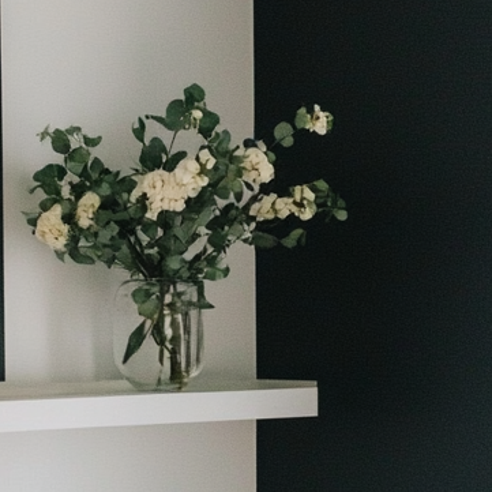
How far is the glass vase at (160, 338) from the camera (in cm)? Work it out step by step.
Edges: (159, 282), (159, 390)
Physical size ~ 19.1 cm
Apparent size = 390 - 282 = 108 px
Focal length ~ 1910 px
Distance = focal length * physical size / apparent size = 1910 * 19.1 / 108 = 337.8 cm
